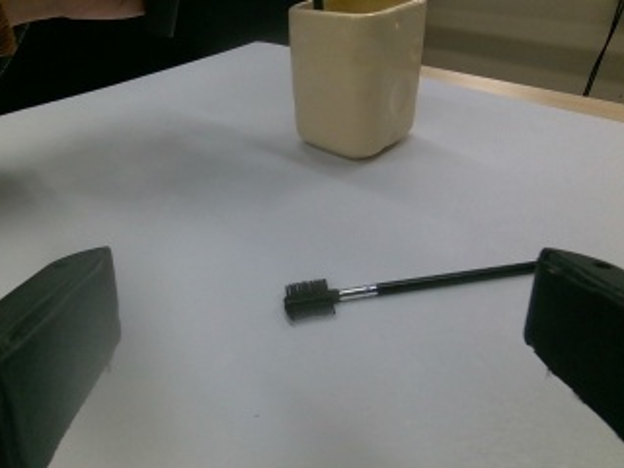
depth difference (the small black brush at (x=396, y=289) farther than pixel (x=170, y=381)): 3.9 cm
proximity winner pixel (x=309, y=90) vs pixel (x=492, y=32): Pixel (x=309, y=90)
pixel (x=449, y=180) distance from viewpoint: 31.9 cm
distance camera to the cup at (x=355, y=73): 29.9 cm
